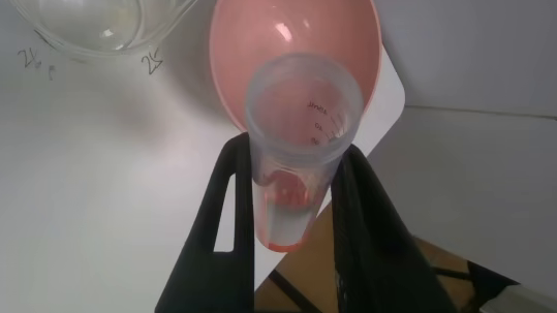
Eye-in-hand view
[request] closer to camera: point (22, 40) or point (357, 159)? Format: JSON
[reply] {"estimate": "point (357, 159)"}
[request] Distance of point (98, 106) from the lens in centimeters? Format: JSON
[reply] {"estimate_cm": 24.2}
[request] closer one? point (185, 33) / the tube at pixel (298, 159)
Format: JSON
[reply] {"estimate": "tube at pixel (298, 159)"}
[request] How far back from the lens is point (68, 39) in centimeters? Format: JSON
[reply] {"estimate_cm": 22.3}
[request] What depth does the camera see point (406, 258) at in centimeters? Format: JSON
[reply] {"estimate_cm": 8.0}
